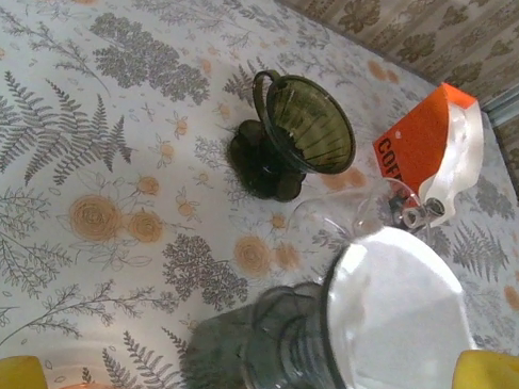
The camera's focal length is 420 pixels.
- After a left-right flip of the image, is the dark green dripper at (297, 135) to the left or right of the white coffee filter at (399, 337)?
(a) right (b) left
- a
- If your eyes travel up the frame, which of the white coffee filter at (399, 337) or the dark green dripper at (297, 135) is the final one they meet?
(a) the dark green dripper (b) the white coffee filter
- a
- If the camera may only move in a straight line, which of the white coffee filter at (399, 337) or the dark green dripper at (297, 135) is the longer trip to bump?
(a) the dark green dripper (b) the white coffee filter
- a
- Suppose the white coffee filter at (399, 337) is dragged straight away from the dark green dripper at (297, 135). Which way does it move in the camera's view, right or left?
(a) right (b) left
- a
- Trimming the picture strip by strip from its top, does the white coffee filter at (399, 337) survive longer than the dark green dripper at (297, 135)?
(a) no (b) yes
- b
